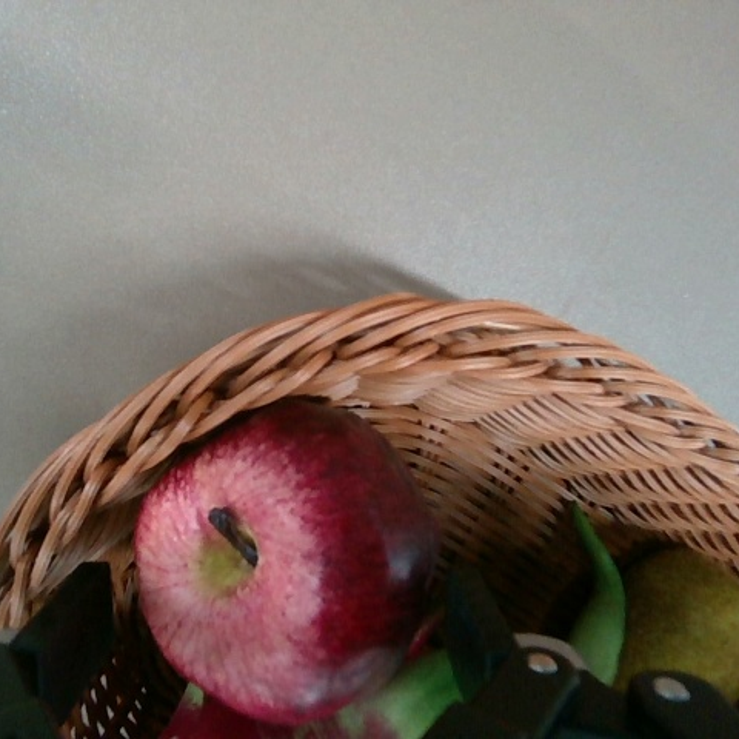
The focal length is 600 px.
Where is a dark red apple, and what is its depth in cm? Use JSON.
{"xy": [280, 562], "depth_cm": 12.3}
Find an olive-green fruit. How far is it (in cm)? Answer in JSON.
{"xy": [696, 616], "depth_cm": 19.6}
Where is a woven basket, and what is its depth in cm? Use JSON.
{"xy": [327, 347], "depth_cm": 13.8}
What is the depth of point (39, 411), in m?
0.195
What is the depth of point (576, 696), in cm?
10.0
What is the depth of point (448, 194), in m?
0.198
